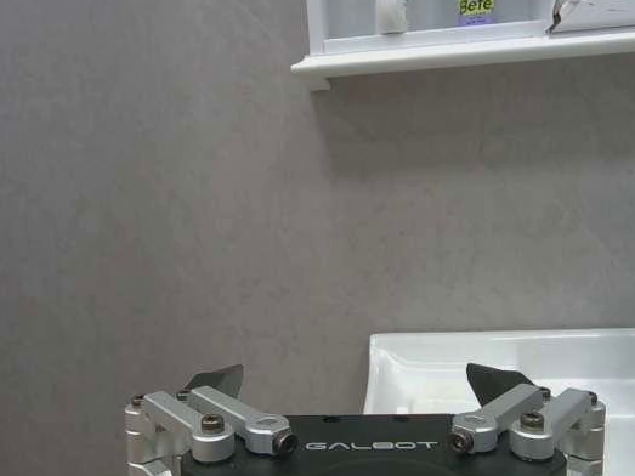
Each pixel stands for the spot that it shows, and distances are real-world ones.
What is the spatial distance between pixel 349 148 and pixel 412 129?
0.09 metres

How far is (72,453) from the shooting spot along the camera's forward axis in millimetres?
858

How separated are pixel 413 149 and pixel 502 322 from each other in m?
0.29

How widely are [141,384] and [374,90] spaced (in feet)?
2.01

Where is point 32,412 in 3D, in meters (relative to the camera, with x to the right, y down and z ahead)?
(-0.518, 0.317, 0.856)

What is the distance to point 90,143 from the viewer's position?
0.76 metres

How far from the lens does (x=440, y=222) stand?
694 mm

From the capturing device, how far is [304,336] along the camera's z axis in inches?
29.71

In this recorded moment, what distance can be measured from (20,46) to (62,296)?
39.6 cm

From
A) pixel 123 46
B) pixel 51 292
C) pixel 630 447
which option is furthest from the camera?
pixel 51 292

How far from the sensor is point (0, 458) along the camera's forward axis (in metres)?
0.88

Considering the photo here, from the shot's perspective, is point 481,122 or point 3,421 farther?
point 3,421

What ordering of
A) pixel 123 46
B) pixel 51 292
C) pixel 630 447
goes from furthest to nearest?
pixel 51 292 → pixel 123 46 → pixel 630 447

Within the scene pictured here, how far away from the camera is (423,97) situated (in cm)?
67.3

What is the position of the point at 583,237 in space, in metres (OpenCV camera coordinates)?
(0.380, -0.001, 0.667)

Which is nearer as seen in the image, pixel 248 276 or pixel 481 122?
pixel 481 122

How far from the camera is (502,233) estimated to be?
2.241ft

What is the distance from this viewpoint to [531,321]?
69.5cm

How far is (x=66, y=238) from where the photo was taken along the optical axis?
31.09 inches

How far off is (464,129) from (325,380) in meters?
0.44

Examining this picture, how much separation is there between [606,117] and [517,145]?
0.393ft

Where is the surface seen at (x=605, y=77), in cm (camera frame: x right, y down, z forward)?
(38.5, -21.5, 63.3)
